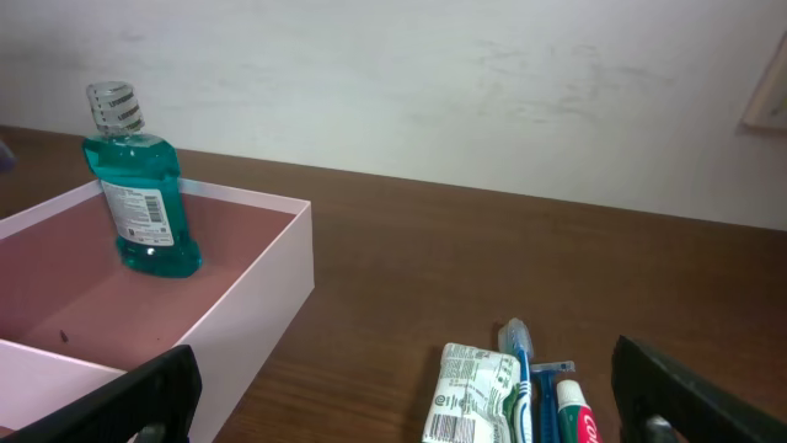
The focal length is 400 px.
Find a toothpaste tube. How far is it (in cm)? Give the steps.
Location: (574, 414)
Opposite edges: (559, 414), (591, 410)
Apparent span = √((591 − 559)² + (414 − 410)²) = 32 px
True span ≈ 2.0 cm
Distance = focal length × true span / apparent span = 400 × 2.0 / 32 = 25.0 cm
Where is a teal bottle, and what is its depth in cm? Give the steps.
Location: (132, 159)
Opposite edges: (105, 82), (173, 276)
Apparent span = √((173 − 105)² + (276 − 82)²) = 206 px
True span ≈ 17.3 cm
Distance = focal length × true span / apparent span = 400 × 17.3 / 206 = 33.6 cm
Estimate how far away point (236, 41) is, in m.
0.582
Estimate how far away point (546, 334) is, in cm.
35.2
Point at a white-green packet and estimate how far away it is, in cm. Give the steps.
Location: (474, 399)
Opposite edges: (435, 392), (514, 400)
Apparent span = √((514 − 435)² + (400 − 392)²) = 79 px
True span ≈ 5.3 cm
Distance = focal length × true span / apparent span = 400 × 5.3 / 79 = 26.8 cm
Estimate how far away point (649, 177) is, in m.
0.568
